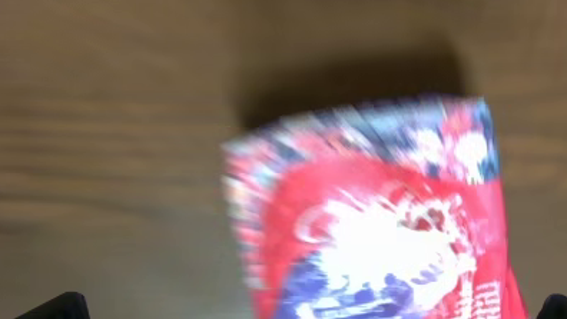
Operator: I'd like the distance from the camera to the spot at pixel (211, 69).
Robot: 26.5 cm.
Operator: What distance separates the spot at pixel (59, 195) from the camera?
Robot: 27.5 cm.
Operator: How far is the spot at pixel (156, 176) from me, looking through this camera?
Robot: 27.2 cm.
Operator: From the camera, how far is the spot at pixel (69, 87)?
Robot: 26.9 cm.
